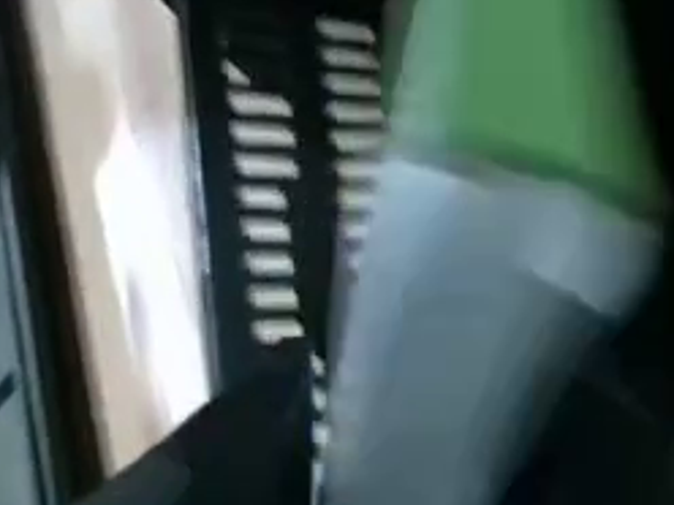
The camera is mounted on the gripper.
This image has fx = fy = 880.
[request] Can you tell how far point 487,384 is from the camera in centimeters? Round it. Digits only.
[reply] 8
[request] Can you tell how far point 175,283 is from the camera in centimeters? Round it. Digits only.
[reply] 27
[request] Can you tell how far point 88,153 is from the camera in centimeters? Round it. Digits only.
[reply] 32
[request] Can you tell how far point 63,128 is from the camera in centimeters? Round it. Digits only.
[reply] 34
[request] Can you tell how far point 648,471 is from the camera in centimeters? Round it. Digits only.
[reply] 7
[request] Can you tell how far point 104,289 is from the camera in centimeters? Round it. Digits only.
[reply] 31
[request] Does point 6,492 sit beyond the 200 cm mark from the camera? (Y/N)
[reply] Y.
